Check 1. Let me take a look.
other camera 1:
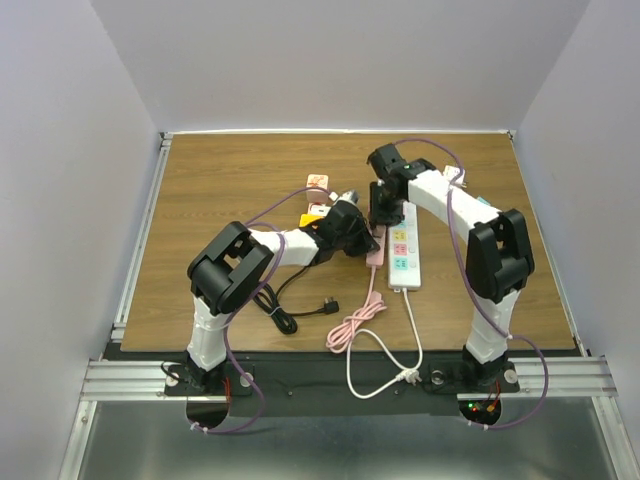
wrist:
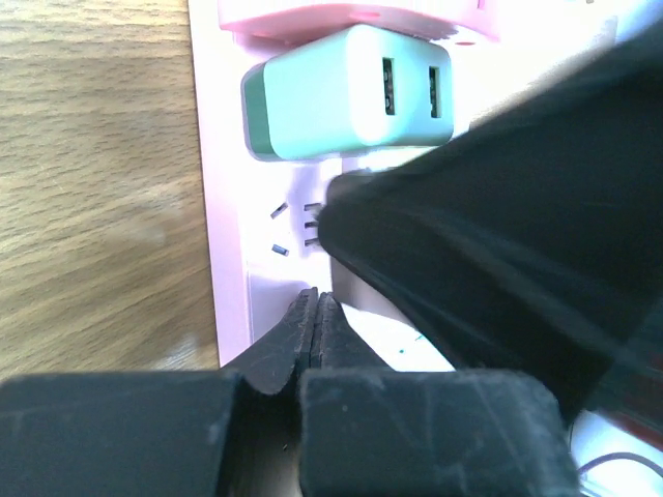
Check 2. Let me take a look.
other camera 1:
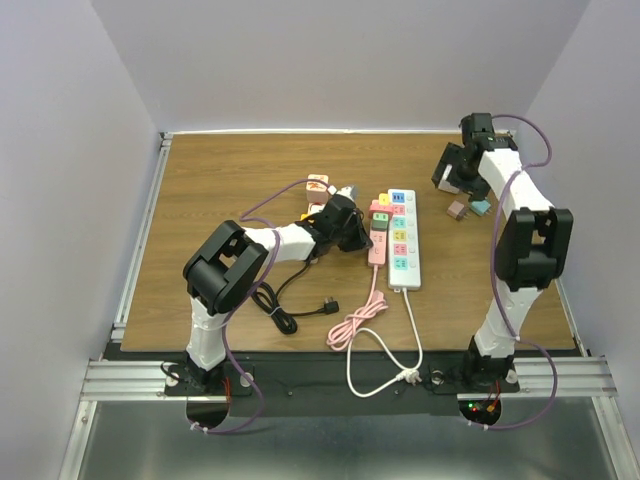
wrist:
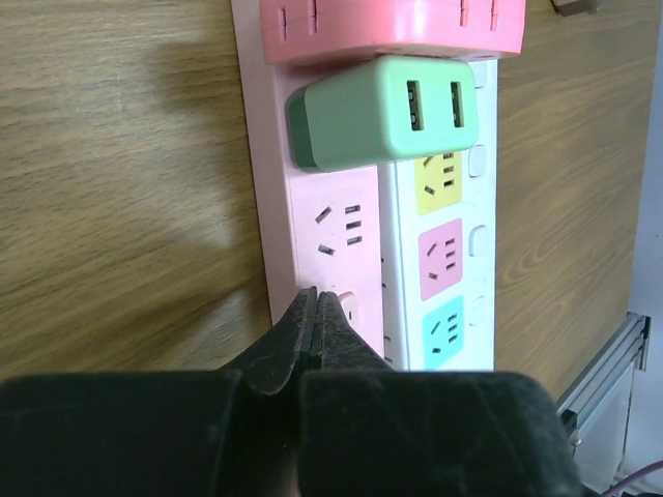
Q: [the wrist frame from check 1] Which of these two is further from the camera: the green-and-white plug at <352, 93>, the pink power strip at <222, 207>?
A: It's the pink power strip.
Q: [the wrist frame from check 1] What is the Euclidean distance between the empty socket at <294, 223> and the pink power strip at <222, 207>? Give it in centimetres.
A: My estimate is 2.5 centimetres.
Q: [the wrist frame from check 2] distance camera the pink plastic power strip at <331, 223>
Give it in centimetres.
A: Estimated at 15.2 centimetres.
